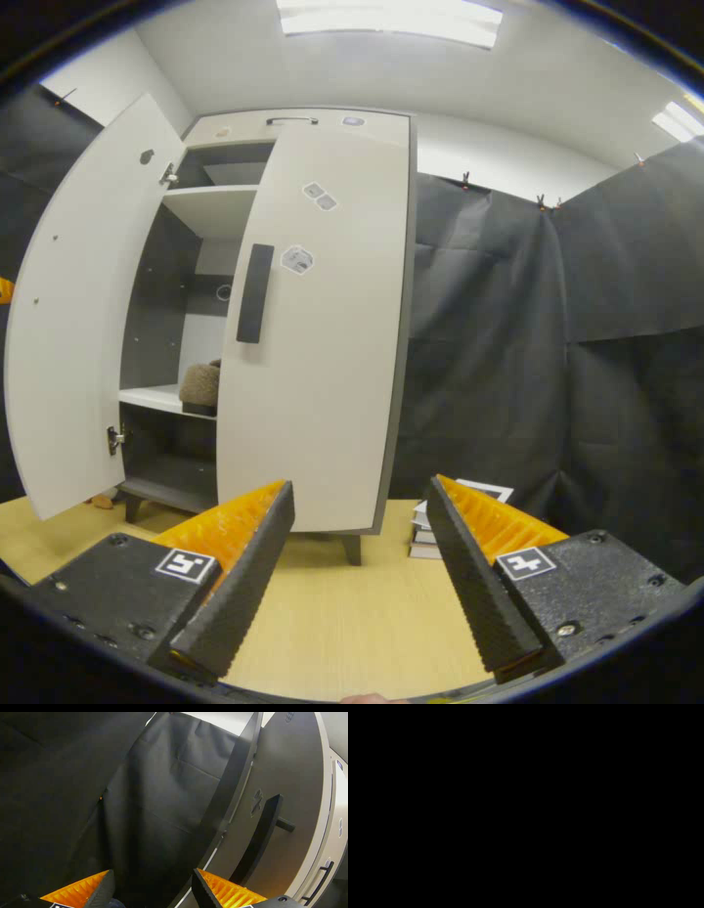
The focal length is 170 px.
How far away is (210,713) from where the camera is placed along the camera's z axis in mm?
1669

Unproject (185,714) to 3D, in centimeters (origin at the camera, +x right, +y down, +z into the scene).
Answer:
(8.9, -72.7, 95.7)

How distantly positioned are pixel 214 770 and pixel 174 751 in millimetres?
259

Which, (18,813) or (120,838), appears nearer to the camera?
(18,813)

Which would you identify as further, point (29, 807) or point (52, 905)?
point (29, 807)

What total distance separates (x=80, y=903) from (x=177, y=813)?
76.6 cm

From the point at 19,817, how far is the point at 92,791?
374mm

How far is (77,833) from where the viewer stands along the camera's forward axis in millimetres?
678

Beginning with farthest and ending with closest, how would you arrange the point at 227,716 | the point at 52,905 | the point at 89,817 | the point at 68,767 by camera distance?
the point at 227,716 → the point at 89,817 → the point at 68,767 → the point at 52,905

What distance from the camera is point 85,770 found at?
601mm

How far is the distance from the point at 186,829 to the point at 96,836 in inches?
17.49

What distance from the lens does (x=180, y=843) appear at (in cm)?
82.0

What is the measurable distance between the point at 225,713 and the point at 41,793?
83.15 inches

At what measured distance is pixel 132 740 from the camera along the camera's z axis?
2.723 feet

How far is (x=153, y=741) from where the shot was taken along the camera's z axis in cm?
87.5

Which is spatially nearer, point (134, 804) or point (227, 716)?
point (134, 804)

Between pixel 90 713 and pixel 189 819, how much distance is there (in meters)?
0.721

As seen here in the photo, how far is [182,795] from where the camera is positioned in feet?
2.825

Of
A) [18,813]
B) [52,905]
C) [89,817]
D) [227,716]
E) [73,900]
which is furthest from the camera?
[227,716]

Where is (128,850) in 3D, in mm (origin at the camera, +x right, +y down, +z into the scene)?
(-215, 226, 767)

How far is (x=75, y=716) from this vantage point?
1.399 ft

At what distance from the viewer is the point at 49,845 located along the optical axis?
53.8cm

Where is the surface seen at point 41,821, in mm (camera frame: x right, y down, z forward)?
(-487, 61, 473)
